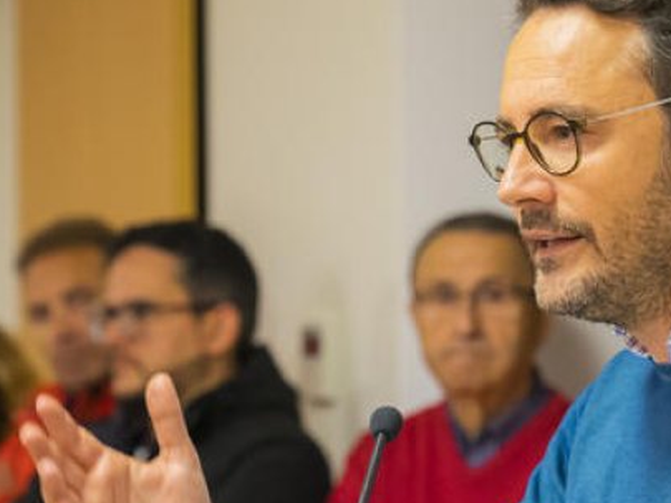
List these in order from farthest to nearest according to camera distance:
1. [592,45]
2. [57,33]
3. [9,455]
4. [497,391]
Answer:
[57,33], [9,455], [497,391], [592,45]

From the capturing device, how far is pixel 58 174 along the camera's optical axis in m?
5.27

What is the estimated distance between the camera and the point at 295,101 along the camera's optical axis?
419 cm

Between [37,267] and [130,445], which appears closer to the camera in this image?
[130,445]

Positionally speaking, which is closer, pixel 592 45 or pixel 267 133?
pixel 592 45

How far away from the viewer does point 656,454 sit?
182 cm

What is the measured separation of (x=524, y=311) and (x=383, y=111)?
25.0 inches

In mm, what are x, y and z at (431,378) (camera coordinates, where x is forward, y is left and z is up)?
(3774, -156, -206)

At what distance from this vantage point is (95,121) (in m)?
5.02

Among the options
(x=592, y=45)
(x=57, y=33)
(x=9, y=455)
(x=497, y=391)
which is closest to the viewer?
(x=592, y=45)

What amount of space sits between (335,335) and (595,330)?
0.50 meters

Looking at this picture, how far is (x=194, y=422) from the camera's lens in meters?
3.35

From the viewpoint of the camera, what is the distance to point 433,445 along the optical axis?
3337 millimetres

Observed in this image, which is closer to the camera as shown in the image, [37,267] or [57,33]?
[37,267]

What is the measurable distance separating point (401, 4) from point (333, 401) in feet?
2.32

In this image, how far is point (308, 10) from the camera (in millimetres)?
4128

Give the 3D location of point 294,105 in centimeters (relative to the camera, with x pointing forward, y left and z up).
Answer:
(420, 7, 26)

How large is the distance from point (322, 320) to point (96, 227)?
61cm

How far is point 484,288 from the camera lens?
334 centimetres

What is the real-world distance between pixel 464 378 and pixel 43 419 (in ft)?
5.26

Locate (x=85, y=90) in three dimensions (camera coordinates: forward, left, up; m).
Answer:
(5.08, 0.55, 0.35)

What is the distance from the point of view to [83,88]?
5083mm

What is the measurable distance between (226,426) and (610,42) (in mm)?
1679
